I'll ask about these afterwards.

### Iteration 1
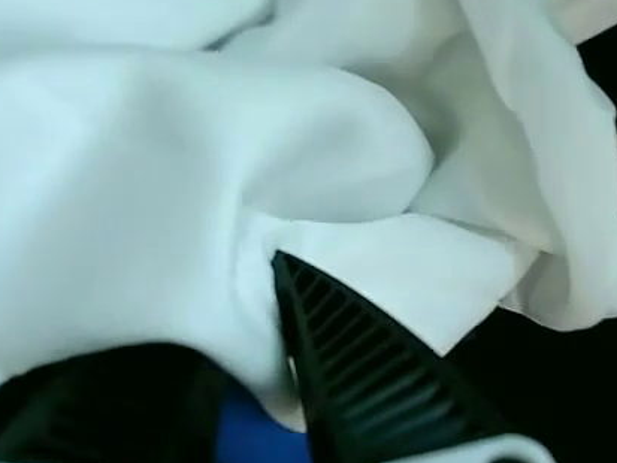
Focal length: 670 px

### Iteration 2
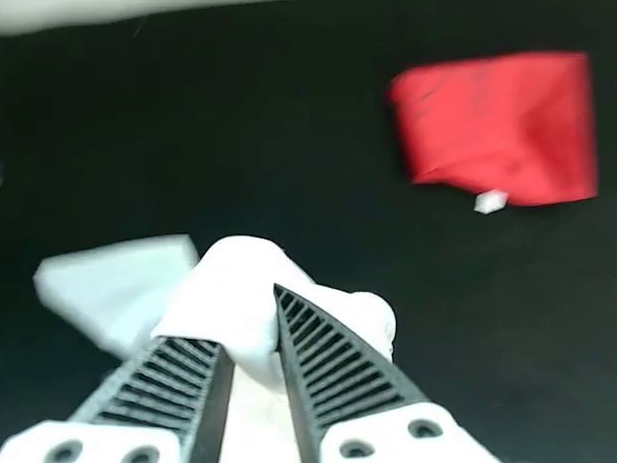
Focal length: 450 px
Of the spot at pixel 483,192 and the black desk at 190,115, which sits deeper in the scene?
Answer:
The black desk at 190,115
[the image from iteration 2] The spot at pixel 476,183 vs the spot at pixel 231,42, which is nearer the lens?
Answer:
The spot at pixel 476,183
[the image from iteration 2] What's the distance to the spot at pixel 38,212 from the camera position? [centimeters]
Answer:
50.4 centimeters
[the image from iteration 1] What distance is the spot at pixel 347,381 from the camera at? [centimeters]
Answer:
11.7 centimeters
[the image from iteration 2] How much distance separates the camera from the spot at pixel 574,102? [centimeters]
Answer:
47.2 centimeters
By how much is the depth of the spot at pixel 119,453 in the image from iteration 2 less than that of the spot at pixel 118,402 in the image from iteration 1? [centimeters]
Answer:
4.3 centimeters
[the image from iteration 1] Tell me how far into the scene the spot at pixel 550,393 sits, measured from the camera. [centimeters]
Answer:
25.1 centimeters
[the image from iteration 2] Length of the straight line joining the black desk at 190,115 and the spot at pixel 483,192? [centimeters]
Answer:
33.6 centimeters
